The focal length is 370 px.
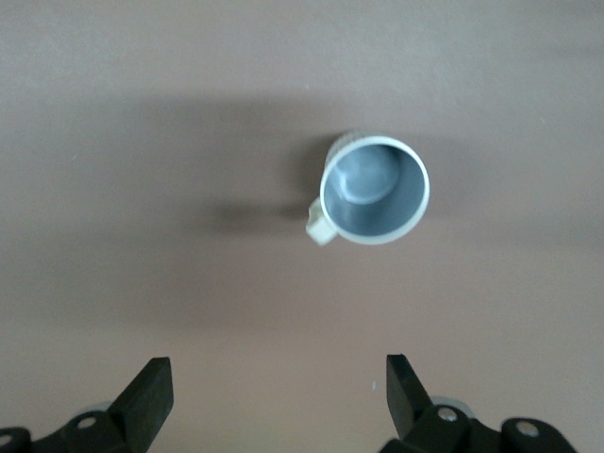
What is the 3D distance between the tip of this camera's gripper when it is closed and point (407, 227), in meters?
0.159

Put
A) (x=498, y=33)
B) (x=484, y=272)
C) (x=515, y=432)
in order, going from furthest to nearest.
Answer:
(x=484, y=272), (x=498, y=33), (x=515, y=432)

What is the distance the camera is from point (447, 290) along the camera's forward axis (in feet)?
1.333

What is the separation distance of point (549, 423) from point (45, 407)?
2.251 feet

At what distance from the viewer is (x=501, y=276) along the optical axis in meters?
0.396

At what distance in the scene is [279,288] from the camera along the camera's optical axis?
16.57 inches

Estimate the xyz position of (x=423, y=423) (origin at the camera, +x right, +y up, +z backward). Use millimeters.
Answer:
(33, -55, -102)

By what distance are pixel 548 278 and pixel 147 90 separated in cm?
46.0

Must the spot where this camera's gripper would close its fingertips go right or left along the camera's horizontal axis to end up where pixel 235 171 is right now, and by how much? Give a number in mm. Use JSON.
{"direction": "left", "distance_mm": 60}

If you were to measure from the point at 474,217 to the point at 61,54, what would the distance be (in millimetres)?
437

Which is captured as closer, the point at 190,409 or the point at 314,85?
the point at 314,85

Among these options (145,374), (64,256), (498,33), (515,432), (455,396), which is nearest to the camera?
(515,432)

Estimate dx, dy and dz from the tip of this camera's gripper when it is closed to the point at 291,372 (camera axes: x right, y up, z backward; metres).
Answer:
(-0.006, -0.124, -0.300)

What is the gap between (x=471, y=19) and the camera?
312mm

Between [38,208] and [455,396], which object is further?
[455,396]

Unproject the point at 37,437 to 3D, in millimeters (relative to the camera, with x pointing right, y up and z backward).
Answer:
(-398, -312, -541)

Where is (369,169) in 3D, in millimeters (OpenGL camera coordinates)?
(63, 57, -356)

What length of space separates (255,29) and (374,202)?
0.195m

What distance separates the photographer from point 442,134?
1.143 feet

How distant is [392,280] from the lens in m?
0.408

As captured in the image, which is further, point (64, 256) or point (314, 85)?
point (64, 256)

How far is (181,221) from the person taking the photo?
400mm

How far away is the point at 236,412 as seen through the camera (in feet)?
1.622

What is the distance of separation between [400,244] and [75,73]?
370mm

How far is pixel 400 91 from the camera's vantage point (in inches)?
13.28

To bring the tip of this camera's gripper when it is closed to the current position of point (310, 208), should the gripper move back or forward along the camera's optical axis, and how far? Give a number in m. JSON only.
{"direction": "forward", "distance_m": 0.220}

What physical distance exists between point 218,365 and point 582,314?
434 mm
